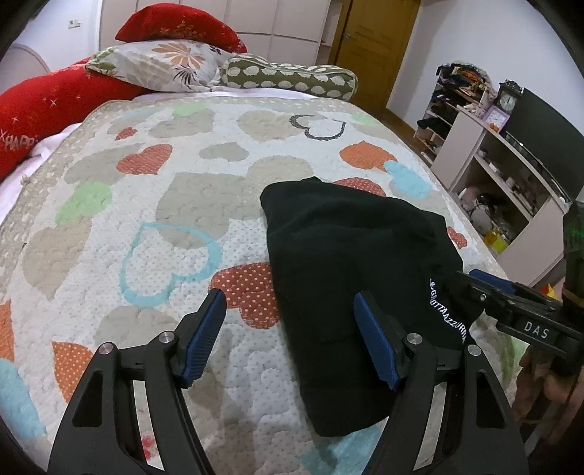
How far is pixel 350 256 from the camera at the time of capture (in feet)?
0.49

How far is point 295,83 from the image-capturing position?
0.55 meters

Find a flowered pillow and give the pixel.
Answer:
(161,64)

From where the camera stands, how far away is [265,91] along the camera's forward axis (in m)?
0.53

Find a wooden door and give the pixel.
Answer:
[372, 48]

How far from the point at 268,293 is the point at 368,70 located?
3.12 m

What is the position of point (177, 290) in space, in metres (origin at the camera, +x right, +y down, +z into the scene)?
(-0.087, 0.040, 0.158)

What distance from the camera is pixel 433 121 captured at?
5.273ft

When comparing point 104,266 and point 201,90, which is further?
point 201,90

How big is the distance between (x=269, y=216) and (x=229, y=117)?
29.4cm

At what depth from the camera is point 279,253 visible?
158 mm

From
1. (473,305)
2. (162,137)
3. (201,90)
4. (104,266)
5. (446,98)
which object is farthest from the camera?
(446,98)

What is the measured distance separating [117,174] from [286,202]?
24.6 cm

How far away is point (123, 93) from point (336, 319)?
2.447 feet

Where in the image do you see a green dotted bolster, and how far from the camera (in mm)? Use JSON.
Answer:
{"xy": [288, 75], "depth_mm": 528}

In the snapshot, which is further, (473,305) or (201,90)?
(201,90)

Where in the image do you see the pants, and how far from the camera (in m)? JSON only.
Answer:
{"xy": [347, 249], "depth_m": 0.153}

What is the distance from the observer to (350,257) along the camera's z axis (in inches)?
5.87

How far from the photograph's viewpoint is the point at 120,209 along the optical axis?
0.20 metres

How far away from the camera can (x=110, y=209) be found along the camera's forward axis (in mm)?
196

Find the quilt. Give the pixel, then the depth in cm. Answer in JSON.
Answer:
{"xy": [153, 205], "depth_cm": 21.0}

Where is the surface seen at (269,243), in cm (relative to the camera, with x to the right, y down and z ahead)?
(-1.5, 0.3, 17.0)
